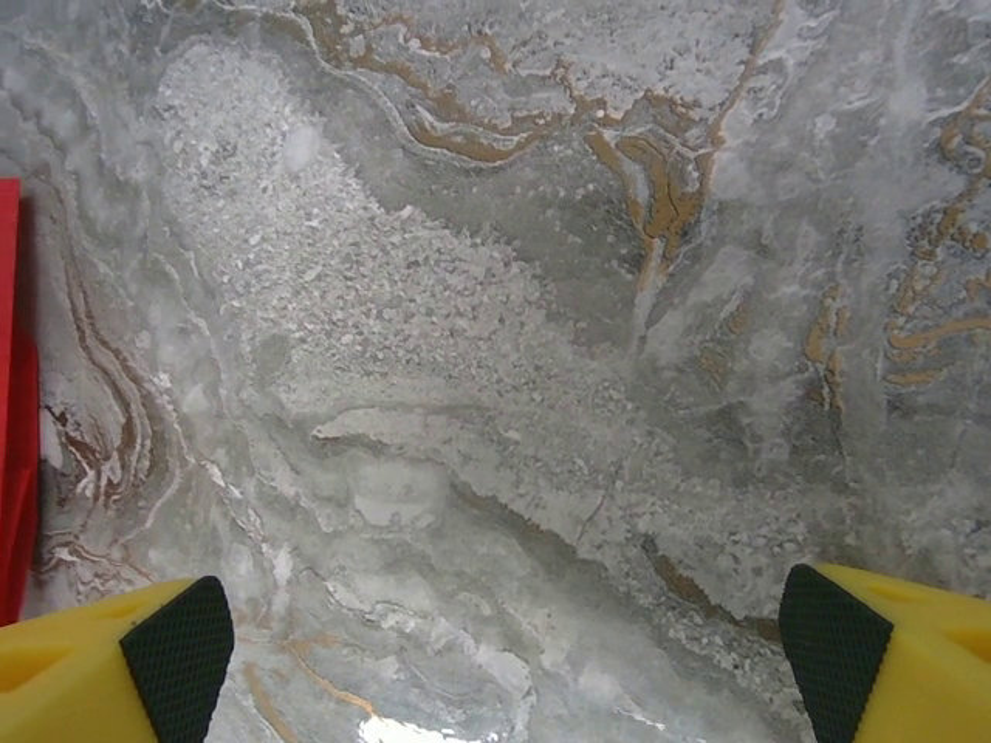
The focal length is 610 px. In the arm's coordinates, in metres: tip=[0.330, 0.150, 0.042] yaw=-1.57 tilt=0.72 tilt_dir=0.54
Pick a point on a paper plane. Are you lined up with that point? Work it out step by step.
Paper plane: at (13, 418)
Where the gripper would land if it went straight down: (562, 572)
Offset right in the image: about -0.176 m
Offset up in the image: about 0.038 m
Image right, in the arm's axes = (cos(yaw), sin(yaw)) = (cos(-1.57), sin(-1.57)) = (0.001, -1.000)
Image up, in the arm's axes = (-sin(yaw), cos(yaw)) = (1.000, 0.001)
Move = offset right * image right + offset up * image up = -0.176 * (0.001, -1.000) + 0.038 * (1.000, 0.001) = (0.038, 0.176) m
Goal = tip + move = (0.330, 0.150) + (0.038, 0.176) = (0.368, 0.326) m
Length of the move = sqrt(0.038^2 + 0.176^2) = 0.180 m
Lined up (within 0.02 m)? 0.180 >= 0.02, so no
